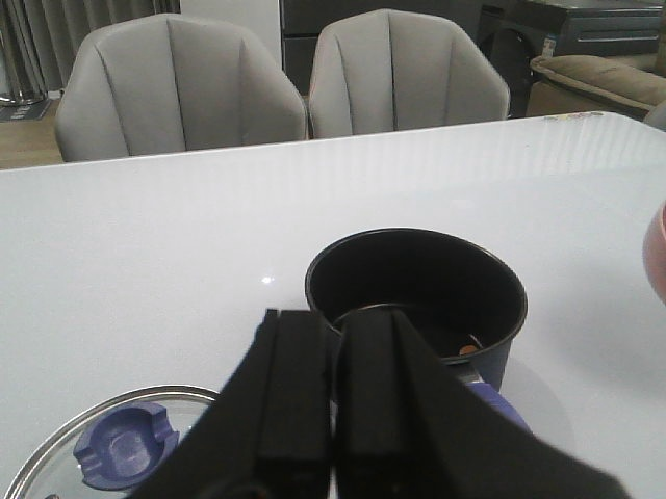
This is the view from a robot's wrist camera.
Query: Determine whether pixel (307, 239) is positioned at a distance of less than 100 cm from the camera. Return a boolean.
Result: true
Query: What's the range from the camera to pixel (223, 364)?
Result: about 45.6 cm
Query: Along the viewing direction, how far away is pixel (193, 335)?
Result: about 48.8 cm
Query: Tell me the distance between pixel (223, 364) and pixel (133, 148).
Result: about 69.6 cm
